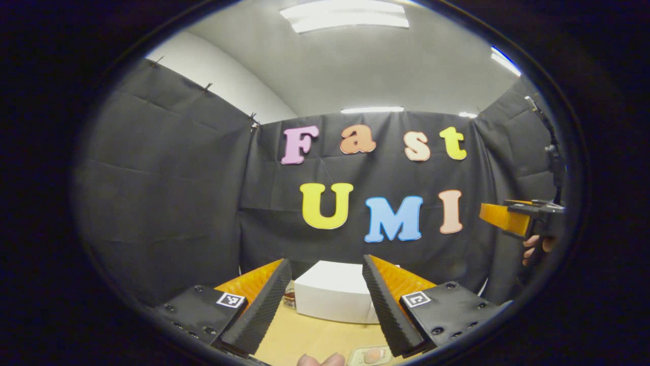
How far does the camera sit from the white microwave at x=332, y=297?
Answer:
roughly 19.7 inches
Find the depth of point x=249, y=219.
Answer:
roughly 44.2 inches
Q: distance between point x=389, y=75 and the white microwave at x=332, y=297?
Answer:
roughly 112.2 inches
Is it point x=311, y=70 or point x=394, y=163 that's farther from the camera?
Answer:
point x=311, y=70
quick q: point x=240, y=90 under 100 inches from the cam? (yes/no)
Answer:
yes
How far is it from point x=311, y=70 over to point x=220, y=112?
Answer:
roughly 66.8 inches
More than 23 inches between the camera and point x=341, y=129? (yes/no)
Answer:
yes
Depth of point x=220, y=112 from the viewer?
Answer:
roughly 38.3 inches
